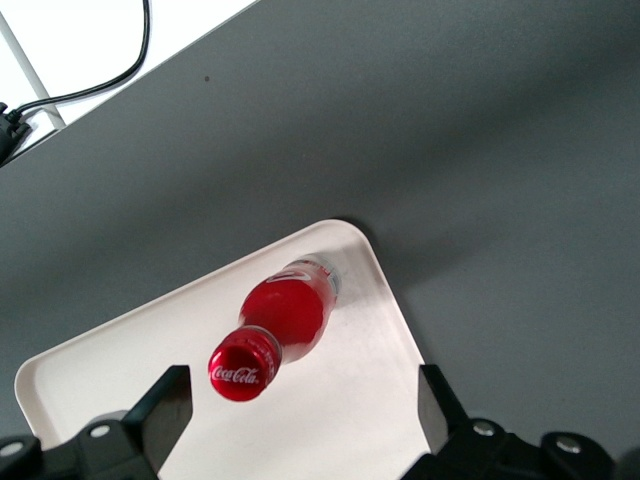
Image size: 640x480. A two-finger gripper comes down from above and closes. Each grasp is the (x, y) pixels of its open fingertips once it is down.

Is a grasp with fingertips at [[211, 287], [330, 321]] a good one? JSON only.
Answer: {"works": false, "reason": "slips"}

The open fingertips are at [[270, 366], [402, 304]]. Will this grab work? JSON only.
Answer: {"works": false, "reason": "finger_hits_object"}

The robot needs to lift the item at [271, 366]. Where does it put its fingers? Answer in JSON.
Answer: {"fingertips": [[219, 315], [295, 380]]}

